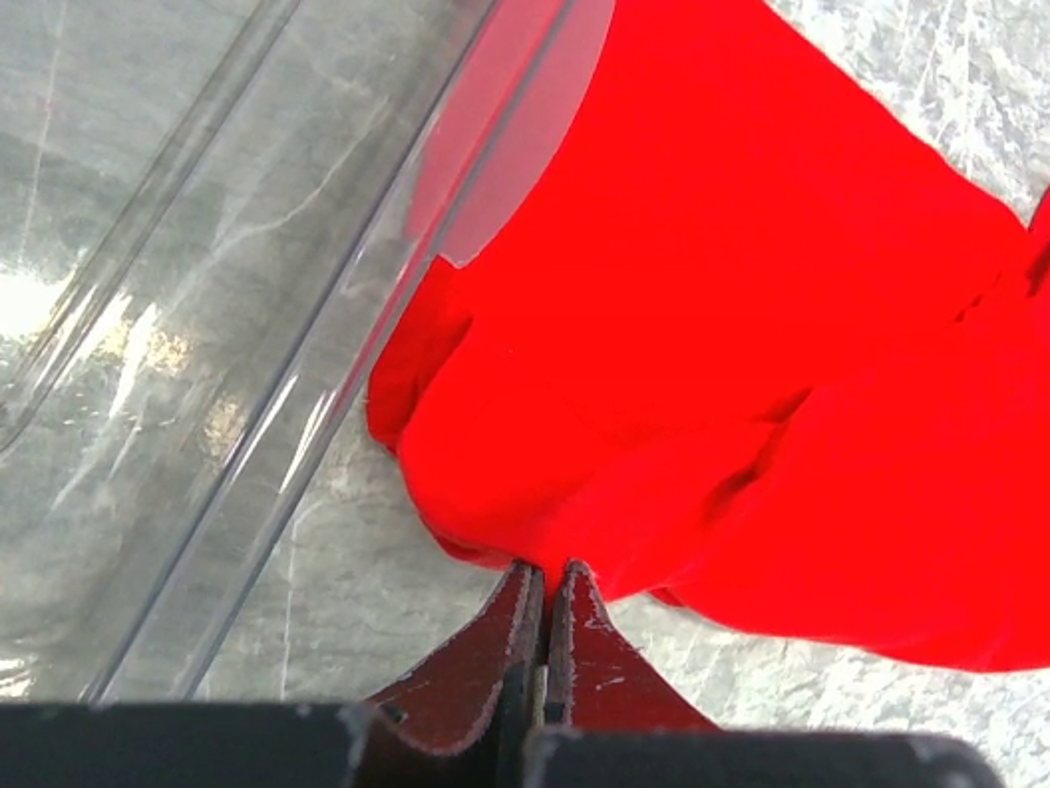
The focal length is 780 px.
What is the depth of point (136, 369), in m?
0.227
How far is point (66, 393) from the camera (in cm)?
21.9
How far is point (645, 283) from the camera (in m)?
0.309
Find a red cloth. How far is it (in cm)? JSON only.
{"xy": [760, 369], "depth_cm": 33.9}
